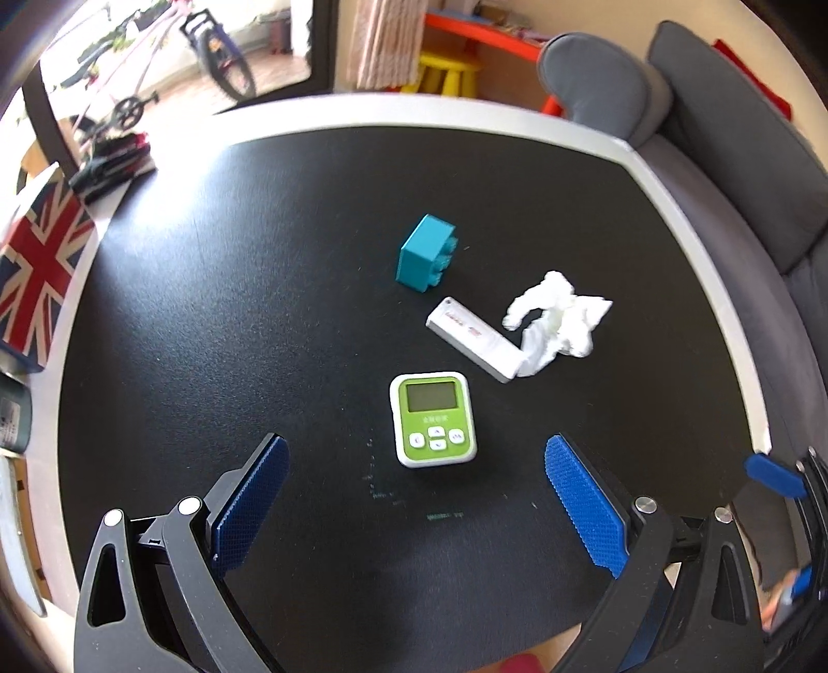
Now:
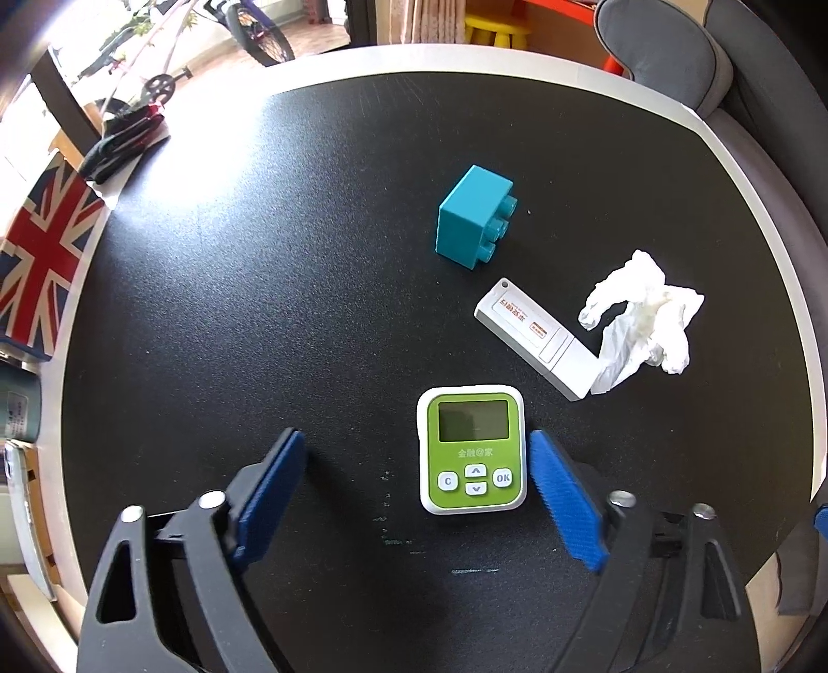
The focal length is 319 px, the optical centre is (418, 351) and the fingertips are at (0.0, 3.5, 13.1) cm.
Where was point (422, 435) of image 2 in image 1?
[394, 408]
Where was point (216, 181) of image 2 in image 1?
[210, 215]
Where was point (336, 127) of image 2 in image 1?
[312, 175]
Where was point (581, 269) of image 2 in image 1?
[510, 286]
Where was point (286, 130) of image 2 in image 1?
[270, 174]
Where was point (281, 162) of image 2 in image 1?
[269, 204]
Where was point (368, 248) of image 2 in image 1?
[347, 277]
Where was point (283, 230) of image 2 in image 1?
[277, 261]
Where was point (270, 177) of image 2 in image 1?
[262, 217]
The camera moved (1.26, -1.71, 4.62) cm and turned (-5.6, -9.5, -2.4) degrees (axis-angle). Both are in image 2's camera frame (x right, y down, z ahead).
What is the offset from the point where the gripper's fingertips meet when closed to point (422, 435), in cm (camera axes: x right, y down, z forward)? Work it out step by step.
Match in image 1: (394, 408)
Lens distortion: small
Without the rotation = (394, 408) rotated by (5.6, 9.5, 2.4) degrees = (445, 376)
Parallax in y = 376 − 435 = -59 px
Pixels from centre = 376 − 351 = 25 px
Depth = (focal length × move down − pixels from centre × move ahead) ÷ parallax = (319 × (-1.71) − 25 × 4.62) ÷ (-59) = (-545.49 − 115.5) ÷ (-59) = -660.99 ÷ (-59) = 11.2 cm
Right of the camera = (x − centre x) × depth ÷ focal length = (422 − 418) × 11.2 ÷ 319 = 0.1 cm
Down from the camera = (y − centre y) × depth ÷ focal length = (435 − 351) × 11.2 ÷ 319 = 2.9 cm
Offset = (right, down, depth) − fingertips = (0.1, 2.9, 11.2) − (0.0, 3.5, 13.1) = (0.1, -0.6, -1.9) cm
Between the fingers? yes
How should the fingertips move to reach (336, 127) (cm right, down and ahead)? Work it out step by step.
Match in image 1: (312, 175)
Lens distortion: large, but it mostly cancels out here
Without the rotation = (312, 175) rotated by (5.6, 9.5, 2.4) degrees = (372, 137)
Parallax in x = 372 − 336 = 36 px
Pixels from centre = 372 − 418 = -46 px
Depth = (focal length × move right − pixels from centre × move ahead) ÷ parallax = (319 × 1.26 − (-46) × 4.62) ÷ 36 = (401.94 − (-212.52)) ÷ 36 = 614.46 ÷ 36 = 17.1 cm
Right of the camera ≈ -5.5 cm
Down from the camera ≈ -15.1 cm
Offset = (right, down, depth) − fingertips = (-5.5, -15.1, 17.1) − (0.0, 3.5, 13.1) = (-5.5, -18.6, 4.0) cm
Between the fingers? no
